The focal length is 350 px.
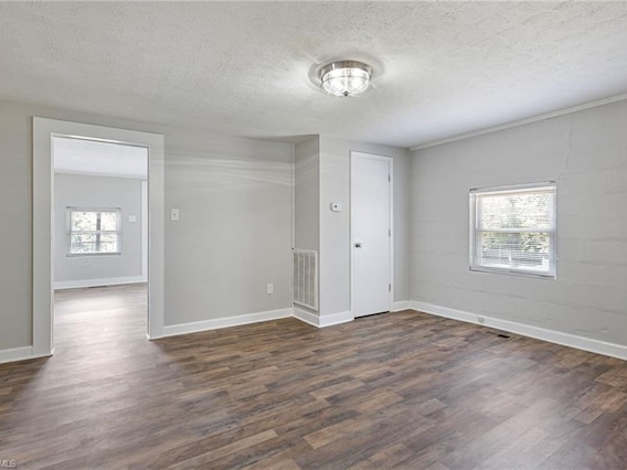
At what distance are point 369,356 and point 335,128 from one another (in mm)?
2544

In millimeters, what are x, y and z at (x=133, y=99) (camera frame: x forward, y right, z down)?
(3212, -1616, -1212)

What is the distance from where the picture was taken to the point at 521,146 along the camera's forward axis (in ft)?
12.8

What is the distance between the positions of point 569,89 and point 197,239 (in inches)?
158

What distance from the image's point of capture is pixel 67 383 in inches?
111

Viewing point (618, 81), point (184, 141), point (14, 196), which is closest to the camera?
point (618, 81)

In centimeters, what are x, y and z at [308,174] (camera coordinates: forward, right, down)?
(463, -6, -79)

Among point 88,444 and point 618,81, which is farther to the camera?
point 618,81

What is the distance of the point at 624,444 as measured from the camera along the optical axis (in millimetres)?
1936

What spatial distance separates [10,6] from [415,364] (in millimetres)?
3630

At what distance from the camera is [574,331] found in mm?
3464

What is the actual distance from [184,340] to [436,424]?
2.76 m

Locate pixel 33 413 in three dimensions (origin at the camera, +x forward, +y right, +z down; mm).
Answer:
(2364, -1831, 1167)

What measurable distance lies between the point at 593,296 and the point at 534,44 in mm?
2471

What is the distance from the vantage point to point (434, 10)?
189 centimetres

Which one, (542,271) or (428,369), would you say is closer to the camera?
(428,369)

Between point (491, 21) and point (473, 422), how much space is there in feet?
7.85

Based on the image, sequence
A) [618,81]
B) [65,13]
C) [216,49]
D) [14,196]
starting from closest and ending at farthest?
[65,13], [216,49], [618,81], [14,196]

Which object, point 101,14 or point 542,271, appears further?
point 542,271

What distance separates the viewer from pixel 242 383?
110 inches

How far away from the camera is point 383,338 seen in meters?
3.88

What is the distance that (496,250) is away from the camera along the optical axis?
4.24 meters

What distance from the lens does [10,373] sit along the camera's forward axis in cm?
302
